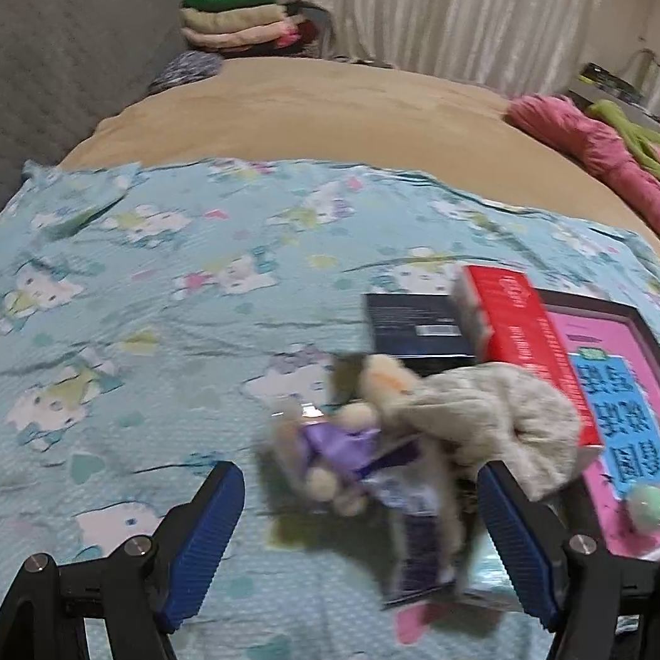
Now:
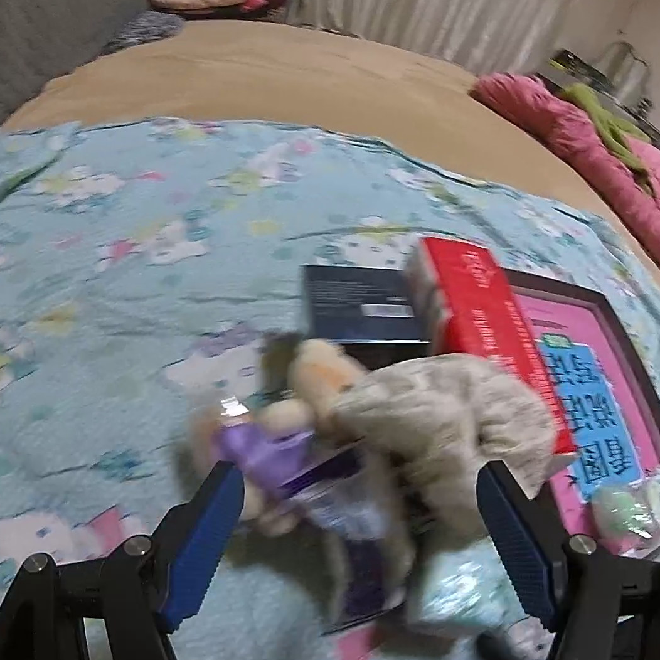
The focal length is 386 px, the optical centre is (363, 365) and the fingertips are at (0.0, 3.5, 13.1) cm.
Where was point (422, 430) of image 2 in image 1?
[468, 418]
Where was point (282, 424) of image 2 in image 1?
[353, 422]
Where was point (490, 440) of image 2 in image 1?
[525, 432]
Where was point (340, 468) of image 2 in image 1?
[402, 457]
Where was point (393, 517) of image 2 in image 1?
[447, 497]
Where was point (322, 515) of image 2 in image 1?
[388, 495]
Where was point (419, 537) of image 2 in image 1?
[468, 517]
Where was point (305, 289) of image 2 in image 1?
[366, 314]
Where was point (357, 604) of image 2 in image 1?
[414, 579]
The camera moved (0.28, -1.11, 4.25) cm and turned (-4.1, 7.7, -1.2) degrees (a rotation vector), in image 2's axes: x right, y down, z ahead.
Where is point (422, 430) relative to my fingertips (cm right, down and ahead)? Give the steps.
Match in image 1: (468, 418)
Lens distortion: small
Corrected for the turn = (468, 418) rotated by (4.1, -7.7, 1.2) degrees = (413, 391)
Parallax in y = 391 − 430 = -39 px
Pixels from centre = 391 − 365 = 26 px
Depth = (focal length × move down − pixels from centre × move ahead) / parallax = (386 × (-1.11) − 26 × 4.25) / (-39) = (-428.46 − 110.5) / (-39) = -538.96 / (-39) = 13.8 cm
Right of the camera = (x − centre x) × depth / focal length = (422 − 363) × 13.8 / 386 = 2.1 cm
Down from the camera = (y − centre y) × depth / focal length = (430 − 365) × 13.8 / 386 = 2.3 cm
Offset = (right, down, depth) − fingertips = (2.1, 2.3, 13.8) − (0.0, 3.5, 13.1) = (2.1, -1.2, 0.7) cm
If I closed now, would that point be between the fingertips? maybe
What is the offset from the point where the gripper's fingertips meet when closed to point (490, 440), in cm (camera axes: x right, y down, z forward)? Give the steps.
Match in image 1: (525, 432)
Lens distortion: small
Corrected for the turn = (525, 432) rotated by (4.1, -7.7, 1.2) degrees = (465, 404)
Parallax in y = 404 − 440 = -36 px
Pixels from centre = 404 − 365 = 39 px
Depth = (focal length × move down − pixels from centre × move ahead) / parallax = (386 × (-1.11) − 39 × 4.25) / (-36) = (-428.46 − 165.75) / (-36) = -594.21 / (-36) = 16.5 cm
Right of the camera ≈ 5.7 cm
Down from the camera ≈ 3.4 cm
Offset = (right, down, depth) − fingertips = (5.7, 3.4, 16.5) − (0.0, 3.5, 13.1) = (5.7, -0.1, 3.4) cm
If I closed now, would that point be between the fingertips? no
